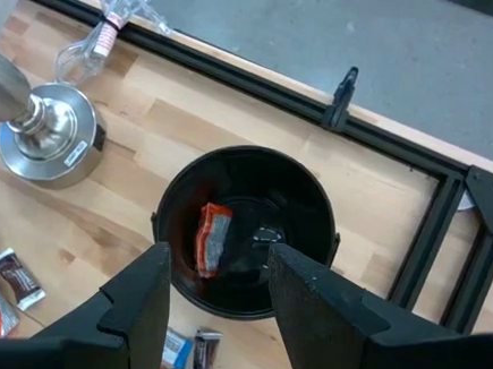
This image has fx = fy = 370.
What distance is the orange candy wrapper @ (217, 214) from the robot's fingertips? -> Around 29.9 centimeters.
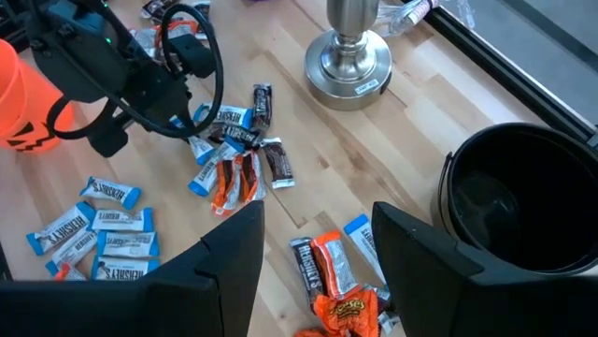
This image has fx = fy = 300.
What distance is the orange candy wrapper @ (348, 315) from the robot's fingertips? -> Around 28.3 centimeters.
